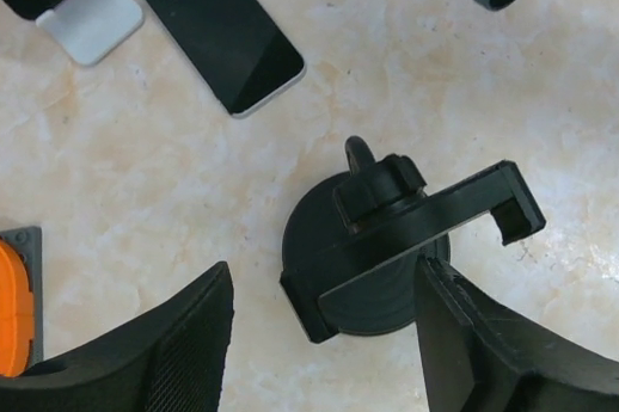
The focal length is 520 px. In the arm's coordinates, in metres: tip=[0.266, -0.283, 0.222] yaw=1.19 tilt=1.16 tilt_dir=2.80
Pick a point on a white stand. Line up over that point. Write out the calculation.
White stand: at (95, 19)
Where the gripper would land: (329, 271)
Offset right in the picture ~ -0.206 m
Offset up in the picture ~ 0.233 m
Picture right, in the arm's axes = (cos(yaw), sin(yaw)) = (cos(1.19), sin(1.19)) = (0.372, 0.928)
Picture up, in the arm's axes = (-sin(yaw), cos(yaw)) = (-0.928, 0.372)
Move = offset right * picture right + offset up * picture up = -0.206 * (0.372, 0.928) + 0.233 * (-0.928, 0.372) = (-0.293, -0.104) m
Goal = tip + move = (0.266, -0.283) + (-0.293, -0.104) = (-0.027, -0.387) m
Distance to move = sqrt((-0.293)**2 + (-0.104)**2) = 0.311 m
Already lined up (within 0.02 m)? 0.311 >= 0.02, so no
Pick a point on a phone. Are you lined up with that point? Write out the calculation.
Phone: at (225, 31)
Where the gripper would land: (329, 271)
Offset right in the picture ~ -0.100 m
Offset up in the picture ~ 0.217 m
Picture right, in the arm's axes = (cos(yaw), sin(yaw)) = (cos(1.19), sin(1.19)) = (0.372, 0.928)
Picture up, in the arm's axes = (-sin(yaw), cos(yaw)) = (-0.928, 0.372)
Move = offset right * picture right + offset up * picture up = -0.100 * (0.372, 0.928) + 0.217 * (-0.928, 0.372) = (-0.239, -0.012) m
Goal = tip + move = (0.266, -0.283) + (-0.239, -0.012) = (0.027, -0.295) m
Distance to move = sqrt((-0.239)**2 + (-0.012)**2) = 0.239 m
Lined up (within 0.02 m)? 0.239 >= 0.02, so no
